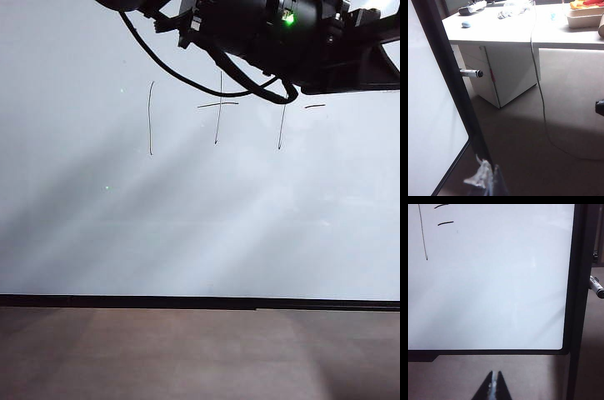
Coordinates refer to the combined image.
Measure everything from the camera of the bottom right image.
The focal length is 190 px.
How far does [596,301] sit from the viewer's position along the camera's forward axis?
195.7 centimetres

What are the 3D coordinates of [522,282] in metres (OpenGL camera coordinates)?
(0.033, 0.040, -0.376)

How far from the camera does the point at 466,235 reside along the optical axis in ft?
1.123

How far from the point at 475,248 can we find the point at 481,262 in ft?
0.092

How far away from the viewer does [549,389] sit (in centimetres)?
116.8

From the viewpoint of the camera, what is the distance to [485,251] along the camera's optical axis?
0.353m

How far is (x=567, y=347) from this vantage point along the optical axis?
44.2cm

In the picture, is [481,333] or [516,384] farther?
[516,384]

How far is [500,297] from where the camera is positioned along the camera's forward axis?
1.297ft

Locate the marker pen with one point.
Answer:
[596, 287]

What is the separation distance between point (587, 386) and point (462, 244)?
1124mm

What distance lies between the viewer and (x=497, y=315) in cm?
41.7

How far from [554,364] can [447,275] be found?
1.179 m

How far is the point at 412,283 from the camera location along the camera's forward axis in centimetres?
39.7

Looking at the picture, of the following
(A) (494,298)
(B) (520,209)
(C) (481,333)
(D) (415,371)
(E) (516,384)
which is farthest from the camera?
(D) (415,371)

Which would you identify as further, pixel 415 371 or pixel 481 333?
pixel 415 371

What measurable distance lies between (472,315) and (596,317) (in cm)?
158.1

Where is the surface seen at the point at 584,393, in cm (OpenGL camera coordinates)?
(45.4, -53.0, -106.3)
